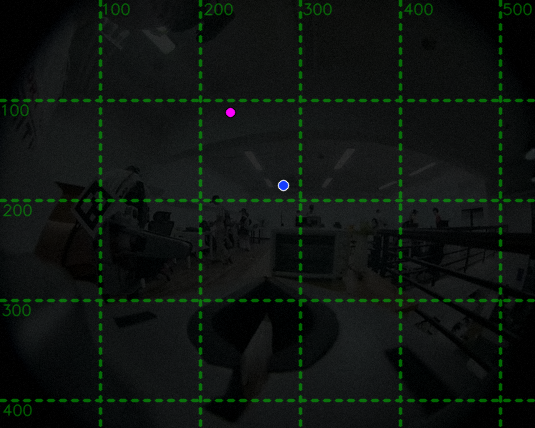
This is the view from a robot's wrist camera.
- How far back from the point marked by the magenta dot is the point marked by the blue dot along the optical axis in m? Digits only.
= 4.11
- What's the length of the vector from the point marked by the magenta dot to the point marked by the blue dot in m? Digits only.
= 4.29
